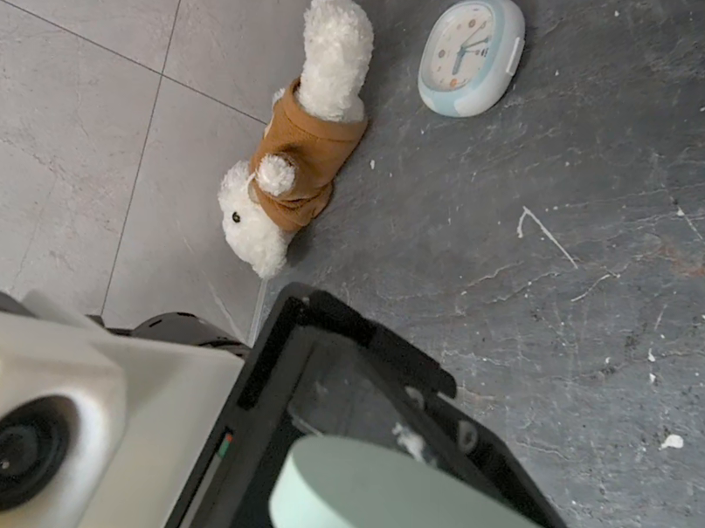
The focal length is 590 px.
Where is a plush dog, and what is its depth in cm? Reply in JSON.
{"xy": [278, 190], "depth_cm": 60.2}
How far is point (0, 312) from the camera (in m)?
0.10
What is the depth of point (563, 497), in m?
0.42
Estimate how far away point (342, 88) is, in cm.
58.9
